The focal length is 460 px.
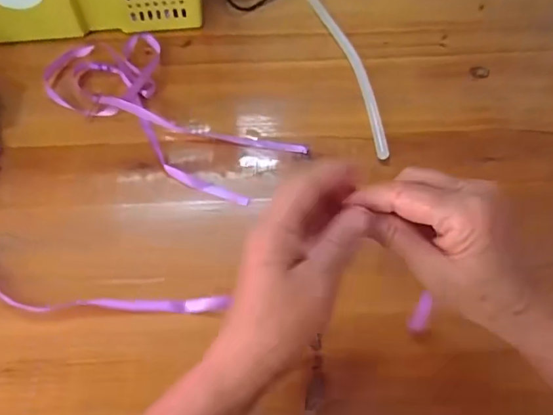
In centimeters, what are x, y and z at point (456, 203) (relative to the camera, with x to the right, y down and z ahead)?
(10.0, -0.2, 25.5)

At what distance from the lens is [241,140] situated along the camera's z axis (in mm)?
496

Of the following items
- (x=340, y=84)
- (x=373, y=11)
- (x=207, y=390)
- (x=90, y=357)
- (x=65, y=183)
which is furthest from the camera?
(x=373, y=11)

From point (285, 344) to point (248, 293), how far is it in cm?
3.3

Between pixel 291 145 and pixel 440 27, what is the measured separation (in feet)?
0.941

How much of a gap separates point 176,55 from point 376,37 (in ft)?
0.830

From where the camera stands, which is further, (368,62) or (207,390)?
(368,62)

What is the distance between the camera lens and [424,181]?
0.896 ft

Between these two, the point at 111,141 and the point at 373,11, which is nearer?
the point at 111,141

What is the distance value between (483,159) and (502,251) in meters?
0.258

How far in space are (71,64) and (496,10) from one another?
0.558 metres

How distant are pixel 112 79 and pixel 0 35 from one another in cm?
18.5

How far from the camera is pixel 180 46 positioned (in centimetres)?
59.1

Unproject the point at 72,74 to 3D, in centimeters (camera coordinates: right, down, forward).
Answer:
(-24.1, -15.6, 55.1)

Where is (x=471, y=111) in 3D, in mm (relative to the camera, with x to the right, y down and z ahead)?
(218, -106, 518)

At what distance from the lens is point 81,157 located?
19.07 inches

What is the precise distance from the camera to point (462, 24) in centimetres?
61.4

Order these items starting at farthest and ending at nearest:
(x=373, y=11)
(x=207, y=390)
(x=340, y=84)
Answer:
(x=373, y=11)
(x=340, y=84)
(x=207, y=390)

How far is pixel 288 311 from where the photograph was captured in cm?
23.6

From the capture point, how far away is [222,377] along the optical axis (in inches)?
9.14

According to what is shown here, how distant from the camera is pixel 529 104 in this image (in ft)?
1.699

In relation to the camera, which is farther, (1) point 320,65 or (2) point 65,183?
(1) point 320,65

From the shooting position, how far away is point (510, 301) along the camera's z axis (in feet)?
0.824
